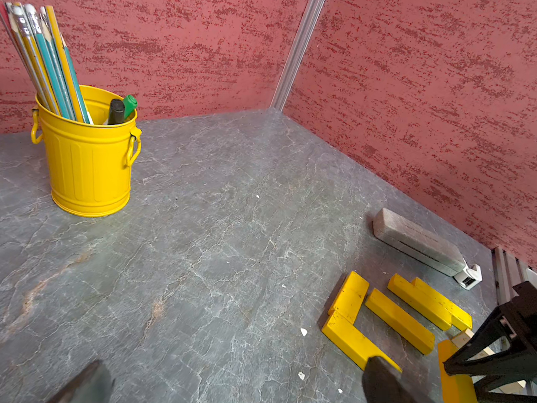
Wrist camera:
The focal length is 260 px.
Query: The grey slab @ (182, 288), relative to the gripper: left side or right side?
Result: The answer is left.
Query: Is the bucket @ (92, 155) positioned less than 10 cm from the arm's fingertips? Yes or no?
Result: no
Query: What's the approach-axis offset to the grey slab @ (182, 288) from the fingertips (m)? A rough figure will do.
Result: That'd be 0.17 m.
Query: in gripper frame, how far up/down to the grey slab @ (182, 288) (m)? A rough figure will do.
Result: Move the gripper 0.11 m down.
